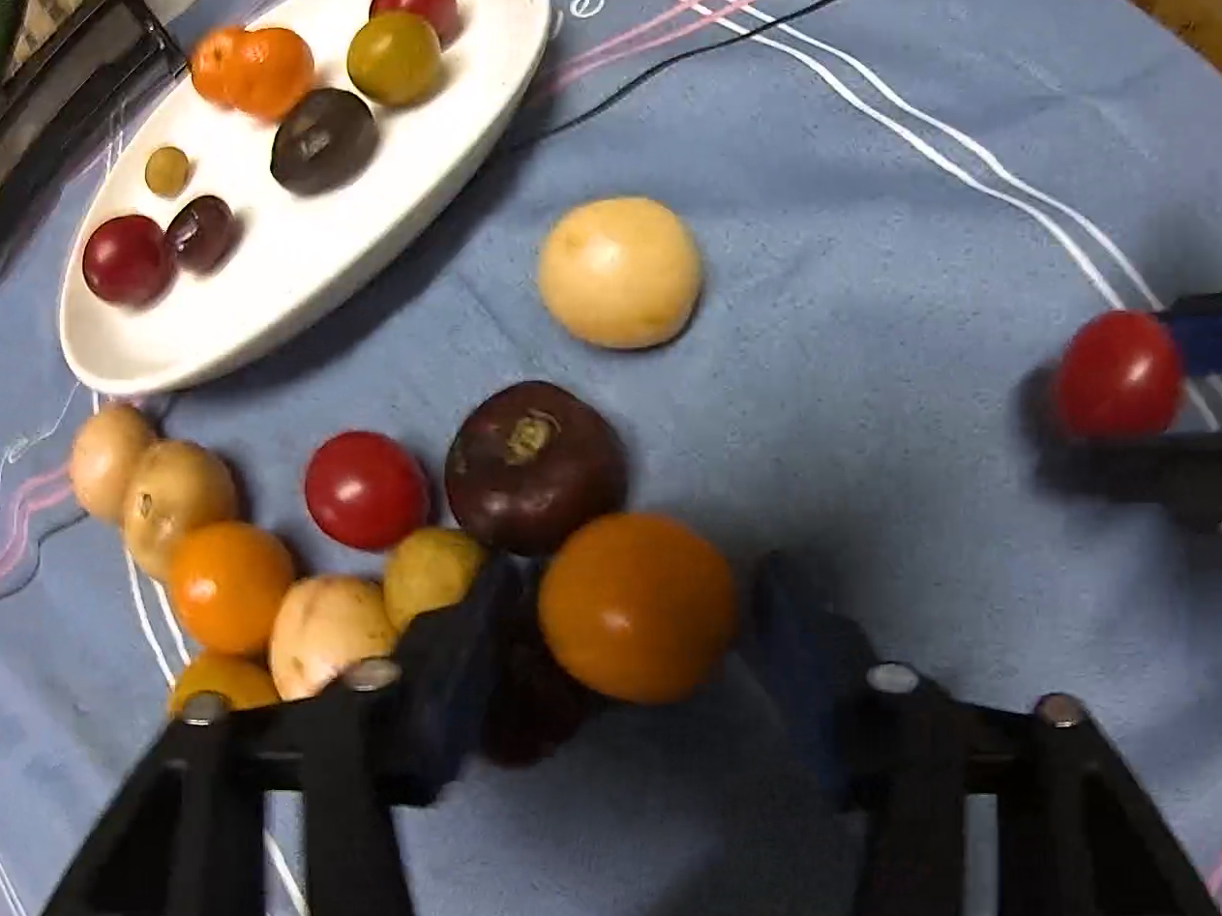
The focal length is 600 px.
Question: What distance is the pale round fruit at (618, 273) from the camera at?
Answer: about 13.1 centimeters

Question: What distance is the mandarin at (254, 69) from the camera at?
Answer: about 19.7 centimeters

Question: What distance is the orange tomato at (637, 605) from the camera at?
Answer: about 9.9 centimeters

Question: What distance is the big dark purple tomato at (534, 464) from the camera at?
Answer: about 12.2 centimeters

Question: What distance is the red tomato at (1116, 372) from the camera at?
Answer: about 8.8 centimeters

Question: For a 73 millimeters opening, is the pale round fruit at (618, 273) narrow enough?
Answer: yes

